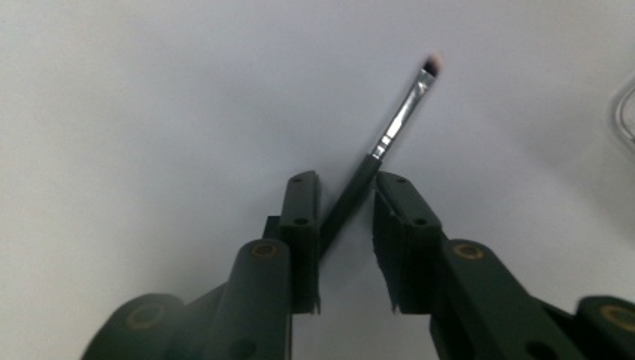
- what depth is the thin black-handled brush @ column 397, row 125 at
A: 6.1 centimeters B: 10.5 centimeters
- B
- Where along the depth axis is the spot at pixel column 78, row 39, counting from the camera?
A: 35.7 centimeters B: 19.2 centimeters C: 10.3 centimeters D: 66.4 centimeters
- C
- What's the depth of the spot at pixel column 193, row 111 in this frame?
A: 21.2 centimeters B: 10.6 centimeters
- B
